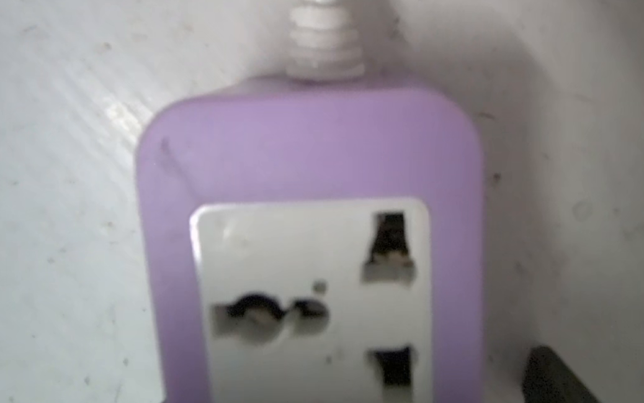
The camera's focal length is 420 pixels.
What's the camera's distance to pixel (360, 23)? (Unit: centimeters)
7.8 cm

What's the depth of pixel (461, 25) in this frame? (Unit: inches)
3.0 in

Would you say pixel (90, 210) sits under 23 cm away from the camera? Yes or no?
yes

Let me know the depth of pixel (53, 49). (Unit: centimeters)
8.9 cm

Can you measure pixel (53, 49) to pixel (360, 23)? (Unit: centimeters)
6.2 cm

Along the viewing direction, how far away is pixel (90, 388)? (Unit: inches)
4.5 in

